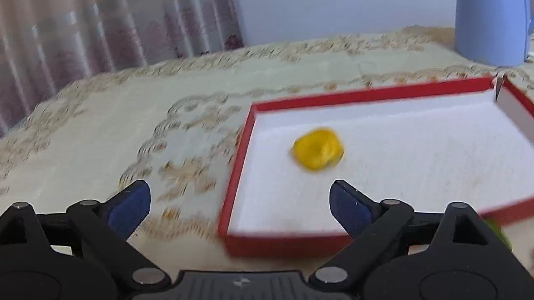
What sign is the blue kettle's horizontal offset from centre if leftward counts as positive, positive or negative?
Answer:
negative
Suppose a straight sweep across the picture passes the yellow fruit seen at 318,149 and then the blue kettle. Does it end on the right or left side?
Answer:
right
